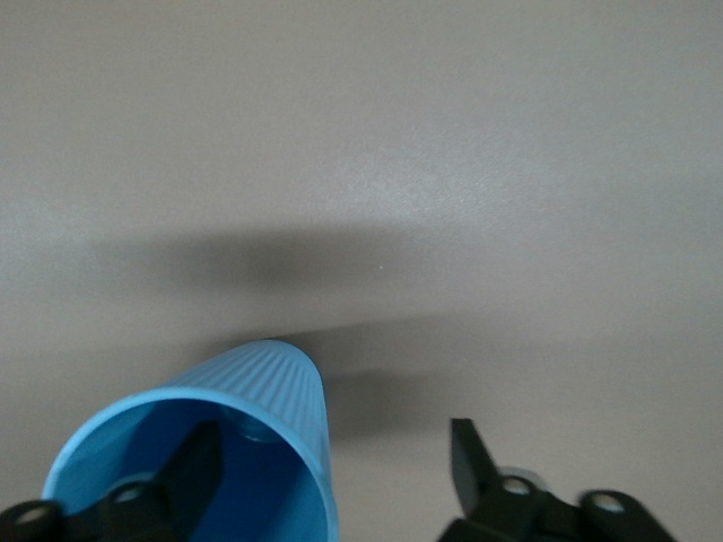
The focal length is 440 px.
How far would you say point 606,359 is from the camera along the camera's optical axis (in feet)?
0.740

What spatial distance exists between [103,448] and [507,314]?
18.2 centimetres

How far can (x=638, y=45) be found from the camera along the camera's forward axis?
0.209 m

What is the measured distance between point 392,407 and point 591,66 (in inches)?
7.73

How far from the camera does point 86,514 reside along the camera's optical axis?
0.107m

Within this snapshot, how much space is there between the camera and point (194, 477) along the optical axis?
12.9 cm

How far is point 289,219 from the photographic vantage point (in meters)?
0.218

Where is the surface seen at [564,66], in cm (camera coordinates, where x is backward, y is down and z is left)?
(-21.0, -10.0, -9.7)

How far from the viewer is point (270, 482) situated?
0.661ft

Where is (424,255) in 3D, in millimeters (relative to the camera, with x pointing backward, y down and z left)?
(-220, -9, -30)

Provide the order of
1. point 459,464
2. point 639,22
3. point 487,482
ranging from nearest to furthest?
point 487,482
point 459,464
point 639,22

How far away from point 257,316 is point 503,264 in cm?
12.8

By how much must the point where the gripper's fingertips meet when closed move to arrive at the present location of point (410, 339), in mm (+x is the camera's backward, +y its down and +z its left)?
(-61, -26, -34)

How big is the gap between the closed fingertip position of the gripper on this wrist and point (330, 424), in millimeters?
69

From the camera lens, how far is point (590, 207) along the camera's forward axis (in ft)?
0.713

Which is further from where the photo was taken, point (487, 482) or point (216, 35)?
point (216, 35)

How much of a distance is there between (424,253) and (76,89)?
18.8 centimetres

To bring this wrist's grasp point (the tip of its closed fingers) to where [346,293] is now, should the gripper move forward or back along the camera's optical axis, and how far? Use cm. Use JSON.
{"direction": "forward", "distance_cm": 5.8}

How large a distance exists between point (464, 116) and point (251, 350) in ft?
0.491

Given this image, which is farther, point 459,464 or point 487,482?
point 459,464

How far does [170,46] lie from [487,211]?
17.4cm

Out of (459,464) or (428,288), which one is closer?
(459,464)

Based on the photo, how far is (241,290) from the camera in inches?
8.73

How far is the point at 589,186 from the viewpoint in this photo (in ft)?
0.710

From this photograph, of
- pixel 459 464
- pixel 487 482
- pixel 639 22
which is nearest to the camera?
pixel 487 482

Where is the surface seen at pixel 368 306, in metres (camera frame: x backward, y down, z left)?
(-0.223, 0.017, -0.002)

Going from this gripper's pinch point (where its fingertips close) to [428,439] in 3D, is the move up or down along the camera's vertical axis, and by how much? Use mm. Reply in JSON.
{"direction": "down", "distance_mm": 28}
